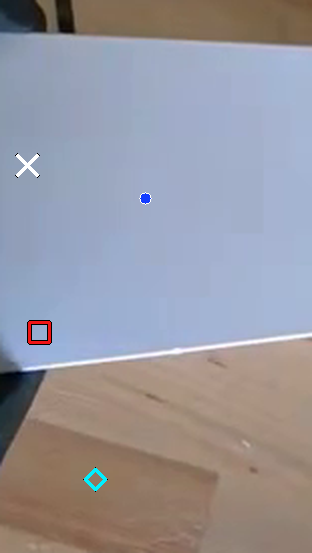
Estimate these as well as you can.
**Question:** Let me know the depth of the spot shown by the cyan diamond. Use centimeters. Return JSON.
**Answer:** {"estimate_cm": 20.1}

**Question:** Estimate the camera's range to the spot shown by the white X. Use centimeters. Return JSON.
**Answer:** {"estimate_cm": 8.8}

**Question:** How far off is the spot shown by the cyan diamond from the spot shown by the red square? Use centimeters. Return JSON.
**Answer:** {"estimate_cm": 11.9}

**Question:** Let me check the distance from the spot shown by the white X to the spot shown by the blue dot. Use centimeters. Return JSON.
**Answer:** {"estimate_cm": 1.8}

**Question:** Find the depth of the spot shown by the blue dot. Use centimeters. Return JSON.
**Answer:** {"estimate_cm": 9.5}

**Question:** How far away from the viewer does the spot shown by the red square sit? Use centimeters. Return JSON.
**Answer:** {"estimate_cm": 9.3}

